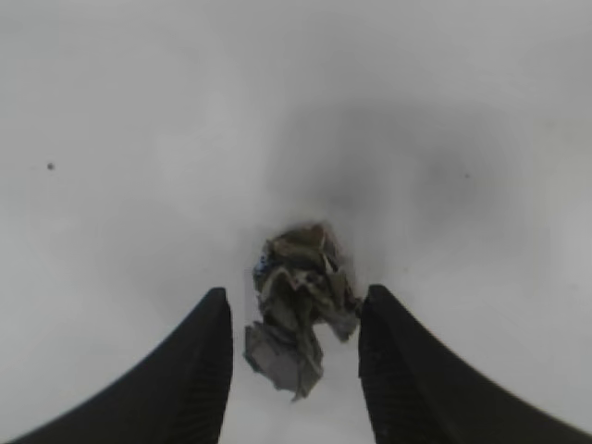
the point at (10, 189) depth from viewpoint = 132mm
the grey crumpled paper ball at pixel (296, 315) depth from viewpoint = 116mm
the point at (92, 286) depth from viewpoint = 143mm
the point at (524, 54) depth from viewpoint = 113mm
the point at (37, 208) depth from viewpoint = 134mm
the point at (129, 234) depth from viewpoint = 136mm
